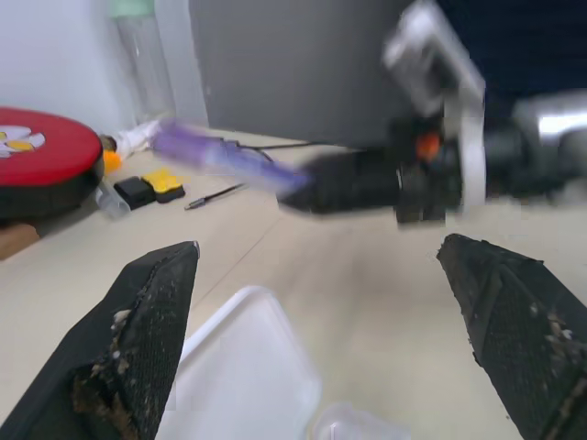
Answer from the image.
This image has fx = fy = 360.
<question>Which is further off, point column 126, row 25 or point column 149, row 291?</question>
<answer>Point column 126, row 25.</answer>
<question>what is distance of point column 343, row 252 to the camera</question>
<answer>13.8 inches.</answer>
<question>From the camera, how far is point column 339, row 154?</question>
<answer>8.4 inches.</answer>
